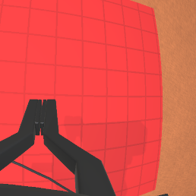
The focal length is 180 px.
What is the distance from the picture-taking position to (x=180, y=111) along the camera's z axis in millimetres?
312

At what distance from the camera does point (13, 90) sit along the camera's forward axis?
0.586ft

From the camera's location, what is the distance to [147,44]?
10.79 inches

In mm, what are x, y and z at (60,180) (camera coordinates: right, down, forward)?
(-40, 100, 203)

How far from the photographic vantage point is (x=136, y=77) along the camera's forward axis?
10.25 inches

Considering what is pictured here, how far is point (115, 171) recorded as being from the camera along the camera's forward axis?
0.791 feet

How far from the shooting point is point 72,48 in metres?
0.213

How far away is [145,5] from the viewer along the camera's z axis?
28.1 centimetres

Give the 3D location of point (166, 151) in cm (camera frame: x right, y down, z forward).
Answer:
(11.9, 9.2, 29.3)

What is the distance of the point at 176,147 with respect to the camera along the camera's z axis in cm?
30.7

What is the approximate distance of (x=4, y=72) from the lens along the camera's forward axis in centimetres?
17.4
